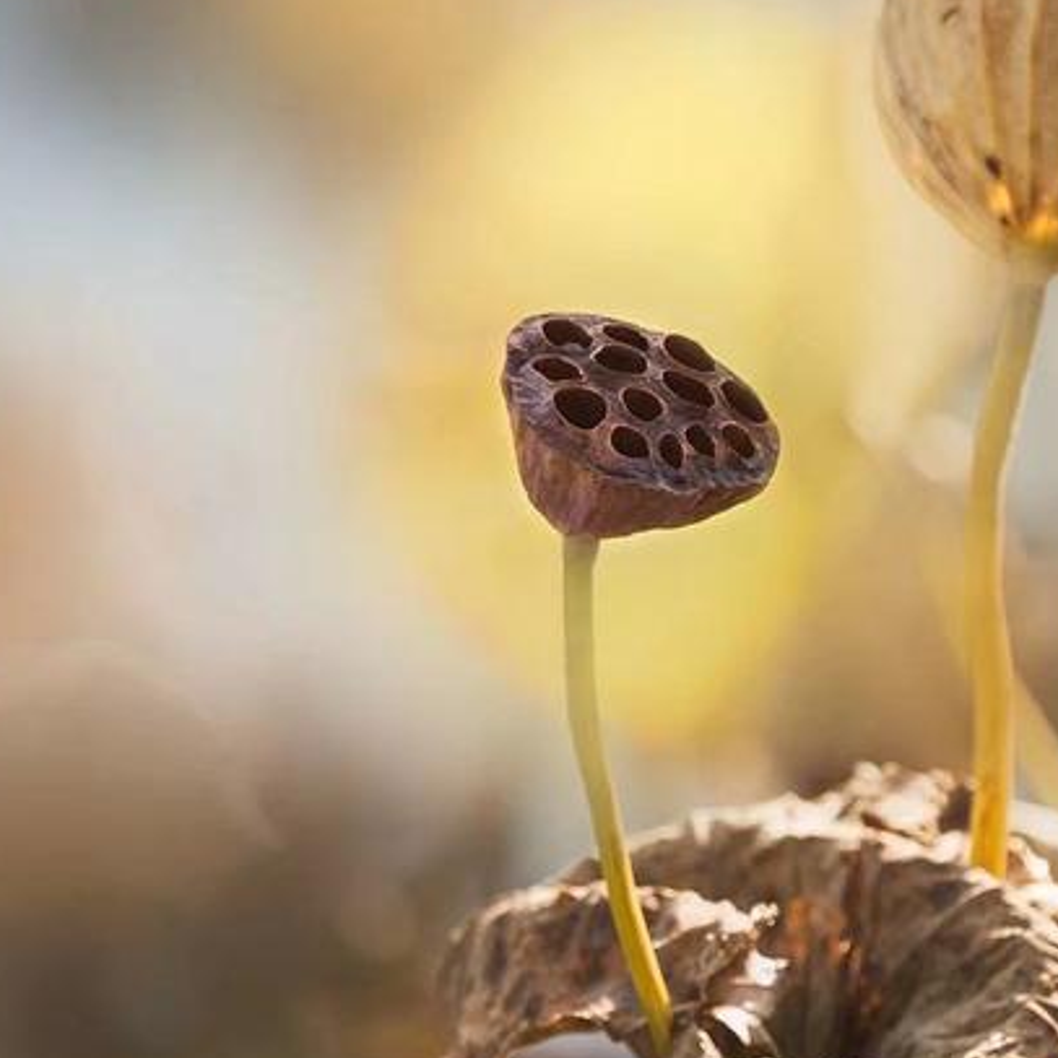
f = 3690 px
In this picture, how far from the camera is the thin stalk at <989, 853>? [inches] 39.8 inches.
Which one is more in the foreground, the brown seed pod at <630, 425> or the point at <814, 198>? The brown seed pod at <630, 425>.
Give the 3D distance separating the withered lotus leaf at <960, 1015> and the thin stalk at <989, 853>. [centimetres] 9.6 centimetres.
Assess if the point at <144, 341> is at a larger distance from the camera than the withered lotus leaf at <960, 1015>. Yes.
